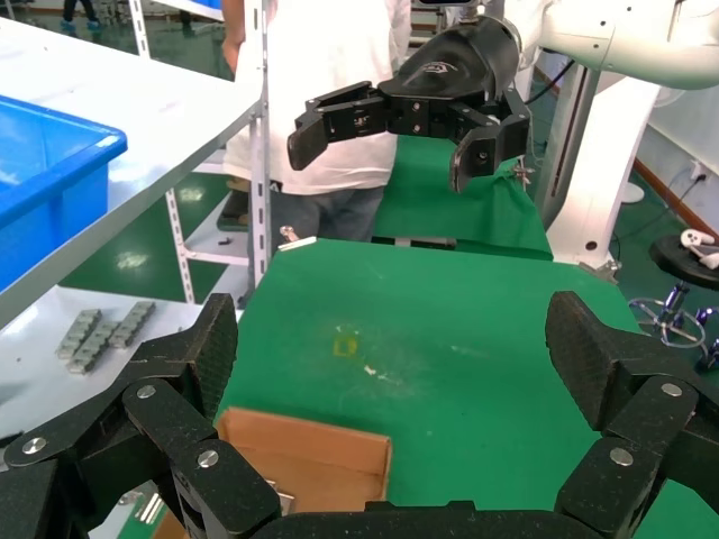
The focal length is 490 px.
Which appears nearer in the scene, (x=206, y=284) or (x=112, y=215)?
(x=112, y=215)

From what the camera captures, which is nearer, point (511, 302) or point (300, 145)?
point (300, 145)

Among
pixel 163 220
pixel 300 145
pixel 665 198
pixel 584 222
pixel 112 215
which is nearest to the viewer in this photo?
pixel 300 145

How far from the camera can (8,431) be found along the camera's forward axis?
2.259 feet

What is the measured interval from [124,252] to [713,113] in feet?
10.98

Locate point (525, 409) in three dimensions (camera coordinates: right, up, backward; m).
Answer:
(0.207, -0.175, -0.609)

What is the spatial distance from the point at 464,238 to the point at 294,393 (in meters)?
0.96

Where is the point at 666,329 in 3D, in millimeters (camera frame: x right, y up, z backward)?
(1306, -256, -2068)

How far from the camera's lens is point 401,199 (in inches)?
56.21

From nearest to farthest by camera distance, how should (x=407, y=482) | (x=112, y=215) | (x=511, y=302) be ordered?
(x=112, y=215) < (x=407, y=482) < (x=511, y=302)

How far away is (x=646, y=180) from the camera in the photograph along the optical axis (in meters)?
3.45

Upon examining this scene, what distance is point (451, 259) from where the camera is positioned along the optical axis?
0.90 metres

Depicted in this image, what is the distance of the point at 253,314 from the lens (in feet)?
2.44

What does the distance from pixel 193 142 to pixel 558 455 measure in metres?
0.55

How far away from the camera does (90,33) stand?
4617 millimetres

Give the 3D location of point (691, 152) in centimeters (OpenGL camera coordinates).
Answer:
(203.1, 71.8, -298.7)

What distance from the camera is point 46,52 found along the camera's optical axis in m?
0.67

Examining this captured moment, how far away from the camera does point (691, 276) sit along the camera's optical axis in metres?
1.67

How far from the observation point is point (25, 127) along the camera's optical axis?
0.38 m

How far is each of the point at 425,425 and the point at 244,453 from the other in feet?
0.70

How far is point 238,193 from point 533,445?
178.9 centimetres

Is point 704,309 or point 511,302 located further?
point 704,309

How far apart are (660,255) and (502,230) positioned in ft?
2.62
